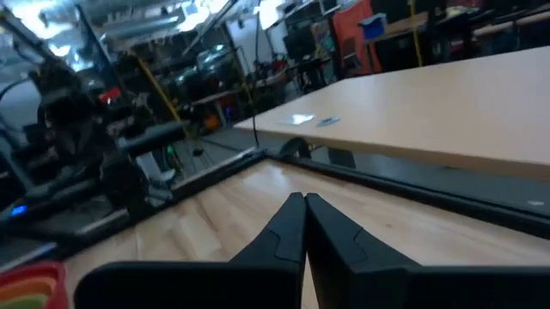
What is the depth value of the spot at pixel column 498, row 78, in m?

Approximately 0.69 metres.

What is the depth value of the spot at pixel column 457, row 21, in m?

Approximately 2.12 metres.

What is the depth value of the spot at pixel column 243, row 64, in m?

Approximately 5.00 metres.

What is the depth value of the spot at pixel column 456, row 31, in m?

Approximately 2.17 metres.

